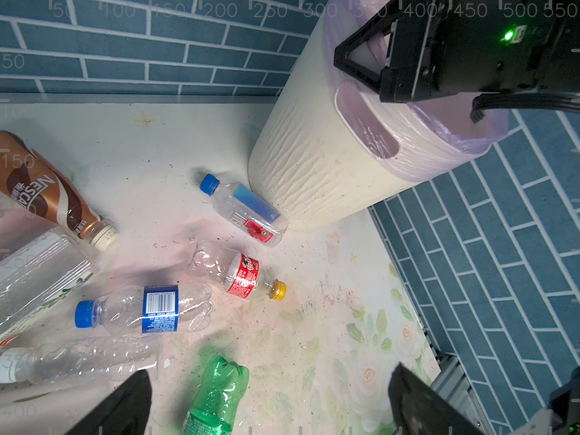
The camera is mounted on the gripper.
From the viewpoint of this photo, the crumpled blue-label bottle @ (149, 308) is 28.1 centimeters away.
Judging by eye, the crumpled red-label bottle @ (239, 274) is 35.2 centimeters from the camera.
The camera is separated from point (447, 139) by 26.2 centimeters.
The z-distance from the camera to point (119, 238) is 33.9 centimeters.
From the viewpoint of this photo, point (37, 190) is 26.5 centimeters away.
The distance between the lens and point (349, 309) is 51.3 centimeters.
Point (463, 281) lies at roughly 59.1 centimeters from the camera.
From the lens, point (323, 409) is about 40.8 centimeters away.
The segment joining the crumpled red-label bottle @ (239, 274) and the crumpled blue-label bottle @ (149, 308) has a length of 12.4 centimeters.
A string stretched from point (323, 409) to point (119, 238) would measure 42.7 centimeters.
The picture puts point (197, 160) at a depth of 45.0 centimeters.
